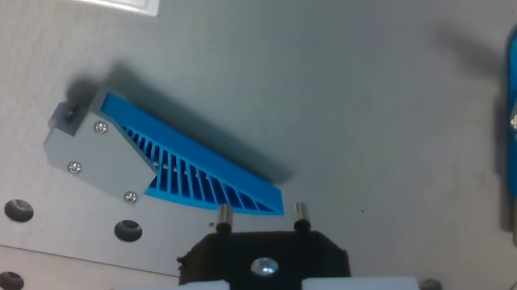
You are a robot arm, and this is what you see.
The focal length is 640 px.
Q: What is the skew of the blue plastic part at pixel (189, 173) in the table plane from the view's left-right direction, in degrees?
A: 35°
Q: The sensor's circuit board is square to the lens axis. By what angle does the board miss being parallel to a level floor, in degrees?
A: 30°
